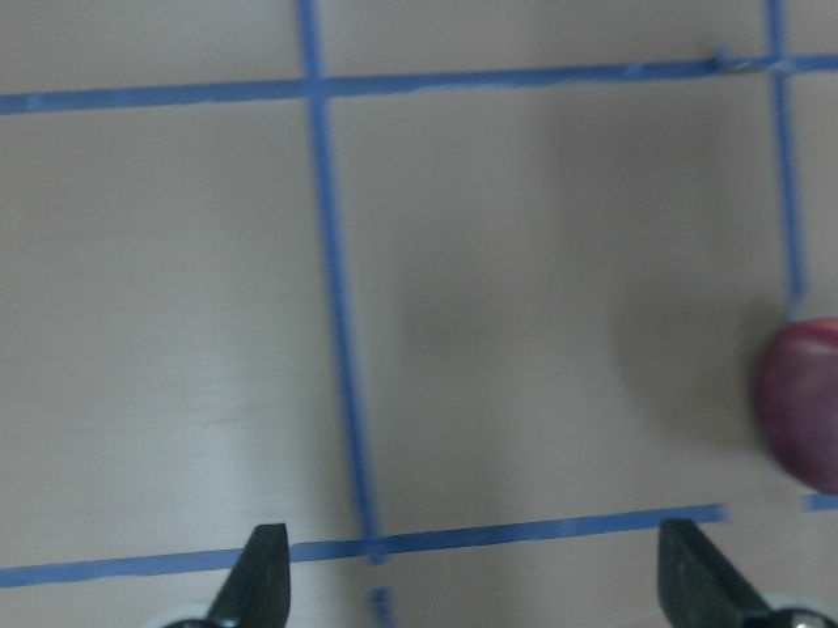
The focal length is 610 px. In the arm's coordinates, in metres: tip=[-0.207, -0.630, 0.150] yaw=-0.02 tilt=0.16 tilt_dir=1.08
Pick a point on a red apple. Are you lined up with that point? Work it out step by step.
Red apple: pixel (795, 393)
Going straight down, the gripper lands at: (427, 433)
Gap right in the image ~ 0.188 m
Gap up in the image ~ 0.019 m
Image right, in the arm's axes = (cos(yaw), sin(yaw)) = (cos(-0.02), sin(-0.02)) = (1.000, -0.020)
Image up, in the arm's axes = (-sin(yaw), cos(yaw)) = (0.020, 1.000)
Move = gap right * image right + gap up * image up = 0.188 * (1.000, -0.020) + 0.019 * (0.020, 1.000) = (0.188, 0.015) m
Target = tip + move = (-0.207, -0.630) + (0.188, 0.015) = (-0.019, -0.615) m
Length of the move = sqrt(0.188**2 + 0.015**2) = 0.189 m
Lined up (within 0.02 m)? 0.189 >= 0.02, so no
